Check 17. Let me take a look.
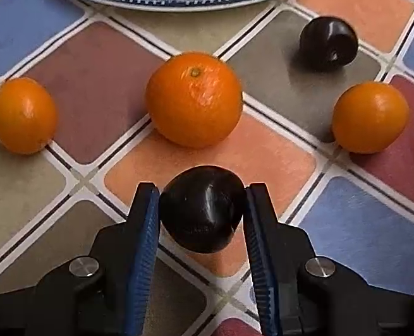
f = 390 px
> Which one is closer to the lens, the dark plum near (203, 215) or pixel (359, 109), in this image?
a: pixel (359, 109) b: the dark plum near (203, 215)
b
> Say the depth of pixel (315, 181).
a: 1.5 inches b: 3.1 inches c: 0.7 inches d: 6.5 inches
d
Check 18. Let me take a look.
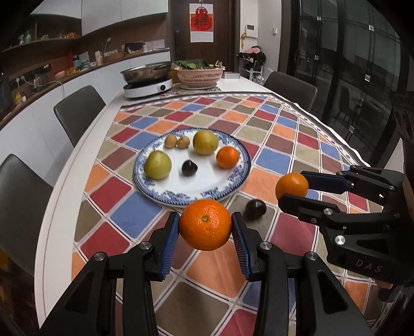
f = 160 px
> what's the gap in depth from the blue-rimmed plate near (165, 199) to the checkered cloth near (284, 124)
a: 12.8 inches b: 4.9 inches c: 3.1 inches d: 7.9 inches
d
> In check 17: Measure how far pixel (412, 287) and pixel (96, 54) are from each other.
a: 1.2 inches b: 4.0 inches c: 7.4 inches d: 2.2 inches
c
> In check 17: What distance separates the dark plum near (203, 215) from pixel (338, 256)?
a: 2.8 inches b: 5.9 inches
a
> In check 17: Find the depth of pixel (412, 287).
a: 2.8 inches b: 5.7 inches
b
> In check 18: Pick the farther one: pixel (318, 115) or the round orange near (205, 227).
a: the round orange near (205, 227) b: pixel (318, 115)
b
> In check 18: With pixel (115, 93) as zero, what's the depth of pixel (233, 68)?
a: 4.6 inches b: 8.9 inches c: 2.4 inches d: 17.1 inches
d
